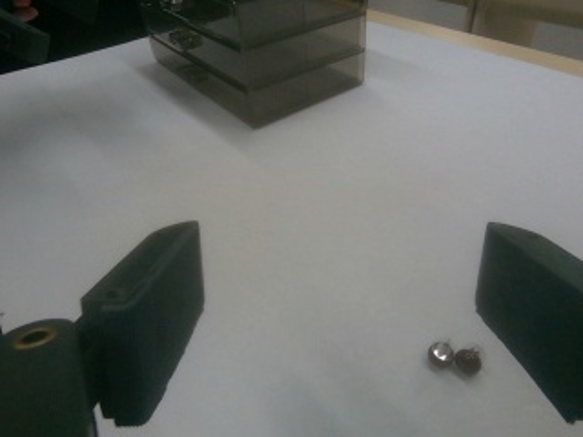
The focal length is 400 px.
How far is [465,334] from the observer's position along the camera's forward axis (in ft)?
0.62

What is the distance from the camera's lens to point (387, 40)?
48.0 cm

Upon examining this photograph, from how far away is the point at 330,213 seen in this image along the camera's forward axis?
26.1 centimetres

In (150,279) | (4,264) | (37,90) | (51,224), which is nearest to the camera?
(150,279)

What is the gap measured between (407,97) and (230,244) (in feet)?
0.76

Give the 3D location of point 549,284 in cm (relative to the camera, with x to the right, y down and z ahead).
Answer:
(5.1, 1.3, 7.6)

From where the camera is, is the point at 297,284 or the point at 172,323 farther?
the point at 297,284

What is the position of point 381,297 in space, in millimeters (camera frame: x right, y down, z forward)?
(48, 42, 210)

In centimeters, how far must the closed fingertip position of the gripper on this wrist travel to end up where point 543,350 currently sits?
5.5

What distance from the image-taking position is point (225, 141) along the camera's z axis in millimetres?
339

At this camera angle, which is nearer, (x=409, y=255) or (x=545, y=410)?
(x=545, y=410)

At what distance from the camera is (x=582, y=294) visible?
6.9 cm

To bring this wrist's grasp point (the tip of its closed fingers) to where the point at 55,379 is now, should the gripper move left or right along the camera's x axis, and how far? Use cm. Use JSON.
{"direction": "left", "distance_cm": 4.6}

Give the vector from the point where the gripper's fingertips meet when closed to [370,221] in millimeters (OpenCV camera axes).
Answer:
(38, -5, 140)

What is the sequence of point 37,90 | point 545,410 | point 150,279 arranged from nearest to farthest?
point 150,279, point 545,410, point 37,90

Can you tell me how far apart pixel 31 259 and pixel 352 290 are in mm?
201

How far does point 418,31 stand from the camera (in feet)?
1.64

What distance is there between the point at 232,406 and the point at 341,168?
0.599ft

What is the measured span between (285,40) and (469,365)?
0.885 ft

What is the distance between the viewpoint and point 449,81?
389mm

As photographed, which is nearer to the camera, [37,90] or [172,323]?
[172,323]

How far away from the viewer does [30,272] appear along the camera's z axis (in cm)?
24.6

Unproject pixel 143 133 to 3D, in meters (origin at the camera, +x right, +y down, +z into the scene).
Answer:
(-0.133, -0.076, 0.361)

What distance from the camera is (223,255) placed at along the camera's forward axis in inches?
9.51

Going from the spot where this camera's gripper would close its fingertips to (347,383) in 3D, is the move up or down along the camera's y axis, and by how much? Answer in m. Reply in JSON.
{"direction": "down", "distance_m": 0.068}

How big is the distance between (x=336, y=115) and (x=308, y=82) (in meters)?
0.04

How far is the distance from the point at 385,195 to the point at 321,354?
125mm
